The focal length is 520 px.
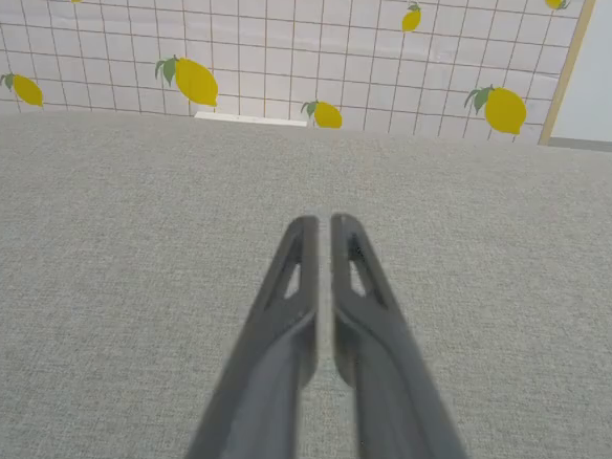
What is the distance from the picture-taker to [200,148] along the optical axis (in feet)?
1.39

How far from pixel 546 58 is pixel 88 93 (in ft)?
2.87

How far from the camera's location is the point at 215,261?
305 millimetres

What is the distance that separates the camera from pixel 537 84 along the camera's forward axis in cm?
93.1

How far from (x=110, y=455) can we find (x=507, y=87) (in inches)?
36.54

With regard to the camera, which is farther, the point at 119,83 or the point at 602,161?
the point at 119,83

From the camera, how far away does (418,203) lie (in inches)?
14.33

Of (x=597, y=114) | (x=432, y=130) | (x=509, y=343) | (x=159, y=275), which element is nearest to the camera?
(x=509, y=343)

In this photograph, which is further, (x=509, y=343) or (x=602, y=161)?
(x=602, y=161)

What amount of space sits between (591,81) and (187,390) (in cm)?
116.7

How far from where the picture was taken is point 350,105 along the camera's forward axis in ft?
3.20

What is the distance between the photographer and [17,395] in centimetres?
23.0

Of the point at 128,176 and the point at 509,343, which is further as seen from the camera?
the point at 128,176

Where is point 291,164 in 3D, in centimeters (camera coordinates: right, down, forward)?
(-1.1, -5.3, 40.7)

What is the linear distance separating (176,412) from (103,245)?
0.13m

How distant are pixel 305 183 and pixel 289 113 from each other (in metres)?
0.64

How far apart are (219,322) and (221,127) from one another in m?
0.25

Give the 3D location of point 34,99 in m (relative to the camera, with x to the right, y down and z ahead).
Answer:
(-0.551, -0.266, 1.012)

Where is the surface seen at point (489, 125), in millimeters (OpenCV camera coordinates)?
(357, -205, 984)

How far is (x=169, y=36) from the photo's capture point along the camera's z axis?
3.018 feet

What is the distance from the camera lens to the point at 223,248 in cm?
31.5

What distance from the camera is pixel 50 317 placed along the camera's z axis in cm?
26.7

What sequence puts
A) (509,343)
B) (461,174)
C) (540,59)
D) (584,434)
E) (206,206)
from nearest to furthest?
(584,434) < (509,343) < (206,206) < (461,174) < (540,59)
